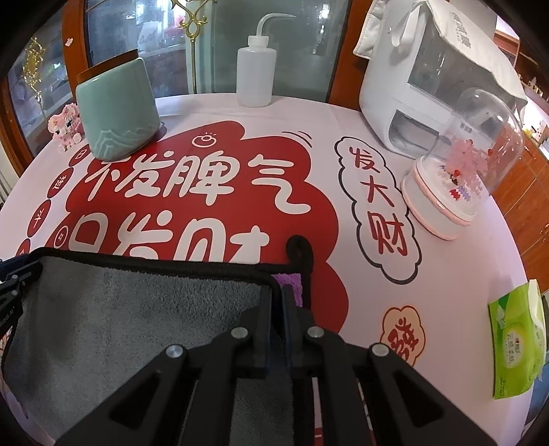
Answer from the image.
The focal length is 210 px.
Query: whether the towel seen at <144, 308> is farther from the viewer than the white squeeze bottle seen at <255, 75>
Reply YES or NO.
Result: NO
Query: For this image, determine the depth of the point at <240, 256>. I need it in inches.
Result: 6.2 in
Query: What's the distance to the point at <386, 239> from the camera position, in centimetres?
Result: 18.0 cm
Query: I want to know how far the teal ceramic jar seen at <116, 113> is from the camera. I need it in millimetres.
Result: 158 mm
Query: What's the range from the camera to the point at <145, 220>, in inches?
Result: 6.5 in
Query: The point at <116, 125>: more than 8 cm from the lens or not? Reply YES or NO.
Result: YES
